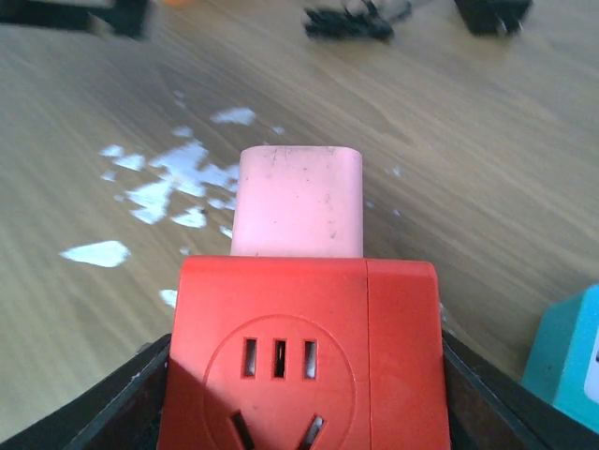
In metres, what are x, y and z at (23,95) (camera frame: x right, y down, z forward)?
(-0.205, -0.097, 0.268)

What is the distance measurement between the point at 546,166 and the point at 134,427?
23.9 centimetres

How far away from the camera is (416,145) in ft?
0.741

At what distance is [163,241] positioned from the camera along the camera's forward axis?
0.202m

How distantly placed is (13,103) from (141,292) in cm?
19.3

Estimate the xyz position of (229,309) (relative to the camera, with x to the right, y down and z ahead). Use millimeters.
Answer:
(-16, 18, 81)

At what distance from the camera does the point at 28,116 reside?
25.7 cm

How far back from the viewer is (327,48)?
10.85 inches

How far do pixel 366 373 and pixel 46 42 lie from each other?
14.31 inches

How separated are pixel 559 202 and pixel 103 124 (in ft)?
0.946

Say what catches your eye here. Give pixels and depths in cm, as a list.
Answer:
- red socket cube (300, 357): 7.6 cm
- pink plug (297, 201): 11.2 cm

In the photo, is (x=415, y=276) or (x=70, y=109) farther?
(x=70, y=109)

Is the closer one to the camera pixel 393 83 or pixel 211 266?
pixel 211 266

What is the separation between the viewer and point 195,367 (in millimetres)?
77

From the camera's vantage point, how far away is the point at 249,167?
118 mm

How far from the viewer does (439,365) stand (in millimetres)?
75

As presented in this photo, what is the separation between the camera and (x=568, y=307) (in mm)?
152

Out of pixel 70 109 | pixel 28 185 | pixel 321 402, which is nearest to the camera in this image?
pixel 321 402
